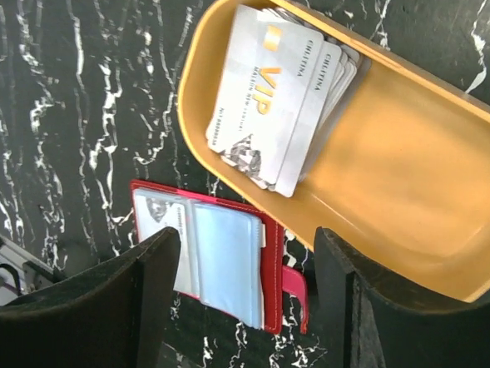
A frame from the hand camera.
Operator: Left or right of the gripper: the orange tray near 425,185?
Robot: Right
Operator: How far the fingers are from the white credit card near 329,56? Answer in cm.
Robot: 9.4cm
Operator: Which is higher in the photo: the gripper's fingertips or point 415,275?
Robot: The gripper's fingertips
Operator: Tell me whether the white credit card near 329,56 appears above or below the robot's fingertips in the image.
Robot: Above
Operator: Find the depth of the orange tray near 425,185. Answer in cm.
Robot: 19.6cm
